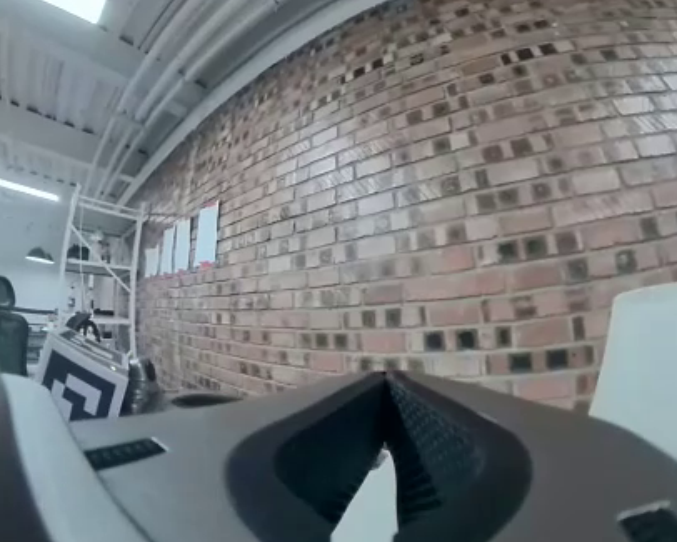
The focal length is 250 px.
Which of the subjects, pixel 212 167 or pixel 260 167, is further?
pixel 212 167

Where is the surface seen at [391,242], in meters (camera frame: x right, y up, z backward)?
(0.128, 0.069, -0.606)

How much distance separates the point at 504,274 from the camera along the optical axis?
1.466ft

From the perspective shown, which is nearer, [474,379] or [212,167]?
[474,379]

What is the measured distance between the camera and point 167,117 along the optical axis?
1.805 m

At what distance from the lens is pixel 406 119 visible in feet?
1.967

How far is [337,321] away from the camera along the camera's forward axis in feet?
2.245

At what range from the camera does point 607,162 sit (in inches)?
12.16

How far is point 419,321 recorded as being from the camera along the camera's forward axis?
0.553 m

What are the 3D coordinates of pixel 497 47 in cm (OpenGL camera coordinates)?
(41.3, 61.6, -44.3)

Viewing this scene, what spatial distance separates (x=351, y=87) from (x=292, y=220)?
0.497m

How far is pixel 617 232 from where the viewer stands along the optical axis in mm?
305

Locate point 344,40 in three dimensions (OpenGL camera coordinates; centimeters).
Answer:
(-1.7, 91.3, -77.8)

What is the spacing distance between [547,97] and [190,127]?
206.5cm

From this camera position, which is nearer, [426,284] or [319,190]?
[426,284]

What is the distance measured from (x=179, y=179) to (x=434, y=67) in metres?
1.638

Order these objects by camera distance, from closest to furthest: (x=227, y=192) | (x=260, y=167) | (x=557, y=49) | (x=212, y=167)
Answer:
(x=557, y=49)
(x=260, y=167)
(x=227, y=192)
(x=212, y=167)

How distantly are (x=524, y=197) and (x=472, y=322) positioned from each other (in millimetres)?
294

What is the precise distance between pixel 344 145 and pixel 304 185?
0.183 m

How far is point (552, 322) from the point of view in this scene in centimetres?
38.4

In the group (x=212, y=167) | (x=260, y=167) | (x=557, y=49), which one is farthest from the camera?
(x=212, y=167)

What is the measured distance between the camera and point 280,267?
2.714ft

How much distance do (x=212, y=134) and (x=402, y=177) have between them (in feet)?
4.166
